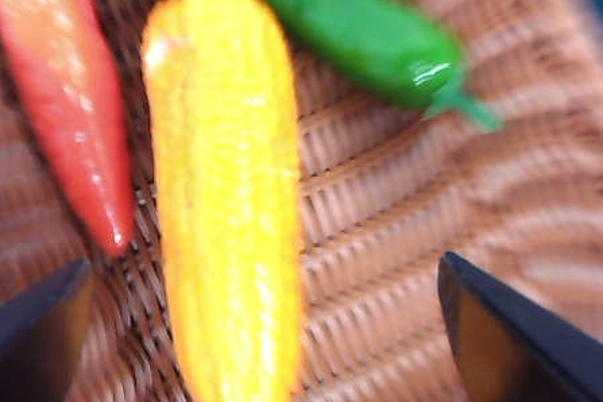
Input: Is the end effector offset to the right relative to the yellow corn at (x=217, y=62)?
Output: Yes.
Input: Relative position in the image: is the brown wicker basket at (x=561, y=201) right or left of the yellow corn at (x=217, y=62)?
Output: right
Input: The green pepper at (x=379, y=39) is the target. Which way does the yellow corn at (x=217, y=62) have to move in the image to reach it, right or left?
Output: right
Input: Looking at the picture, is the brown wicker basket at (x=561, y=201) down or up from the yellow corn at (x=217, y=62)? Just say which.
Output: down
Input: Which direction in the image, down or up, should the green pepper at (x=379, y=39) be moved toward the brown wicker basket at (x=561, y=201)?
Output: down
